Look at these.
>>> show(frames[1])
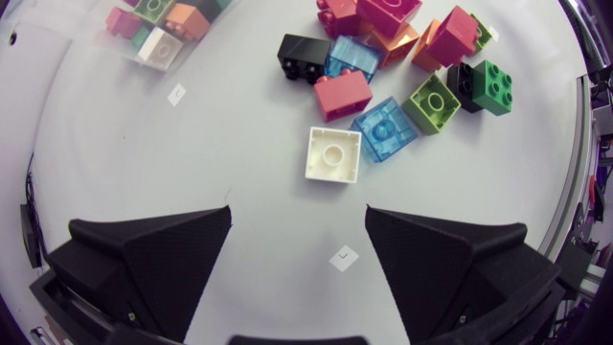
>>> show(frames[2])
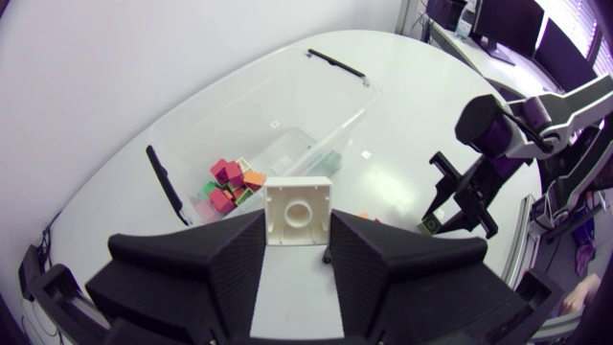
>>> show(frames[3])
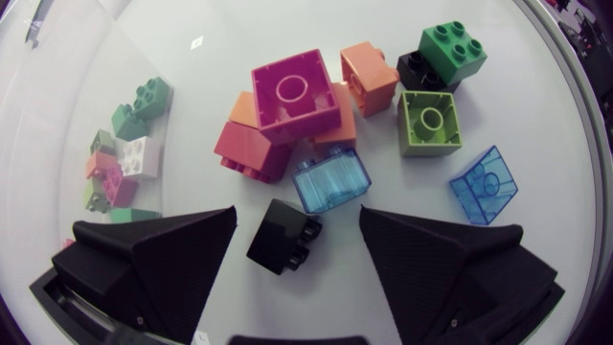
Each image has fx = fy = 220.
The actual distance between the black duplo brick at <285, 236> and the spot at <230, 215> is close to three centimetres.
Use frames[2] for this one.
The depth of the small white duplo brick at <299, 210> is ten centimetres.
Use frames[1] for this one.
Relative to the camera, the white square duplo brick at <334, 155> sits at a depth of fourteen centimetres.
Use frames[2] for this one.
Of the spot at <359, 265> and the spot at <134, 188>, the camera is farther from the spot at <134, 188>.
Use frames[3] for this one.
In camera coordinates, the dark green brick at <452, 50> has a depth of eight centimetres.
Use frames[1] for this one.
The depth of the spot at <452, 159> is fourteen centimetres.
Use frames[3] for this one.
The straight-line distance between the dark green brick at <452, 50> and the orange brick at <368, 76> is five centimetres.
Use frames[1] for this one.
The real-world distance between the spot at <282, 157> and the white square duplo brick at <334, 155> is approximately four centimetres.
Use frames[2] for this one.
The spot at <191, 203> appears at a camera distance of twenty centimetres.
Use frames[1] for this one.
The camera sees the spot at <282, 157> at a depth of sixteen centimetres.
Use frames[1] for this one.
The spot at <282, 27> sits sixteen centimetres from the camera.
